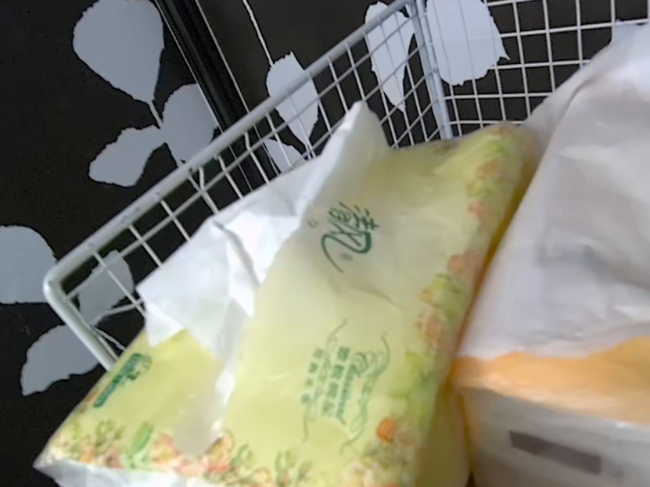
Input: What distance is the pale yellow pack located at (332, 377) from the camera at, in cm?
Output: 9.9 cm
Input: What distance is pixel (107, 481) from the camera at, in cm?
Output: 11.1 cm
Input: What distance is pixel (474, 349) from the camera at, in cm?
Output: 10.1 cm
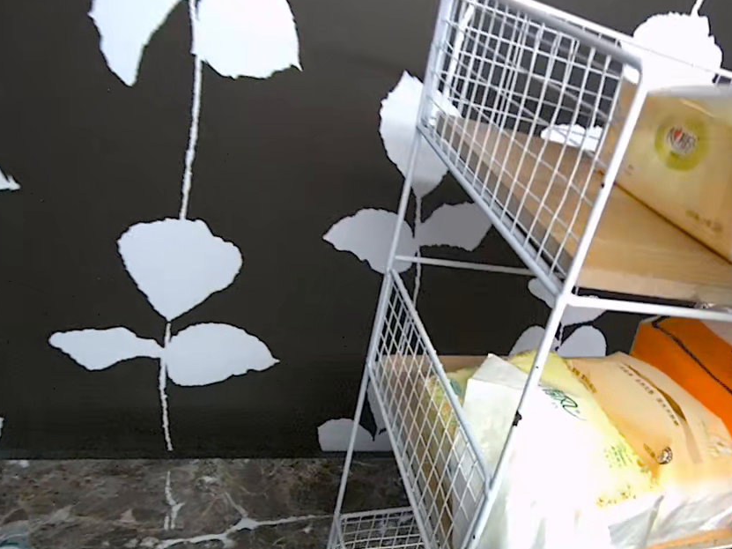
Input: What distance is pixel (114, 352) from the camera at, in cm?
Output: 63.1 cm
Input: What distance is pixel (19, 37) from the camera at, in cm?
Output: 50.3 cm
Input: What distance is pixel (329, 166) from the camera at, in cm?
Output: 57.2 cm
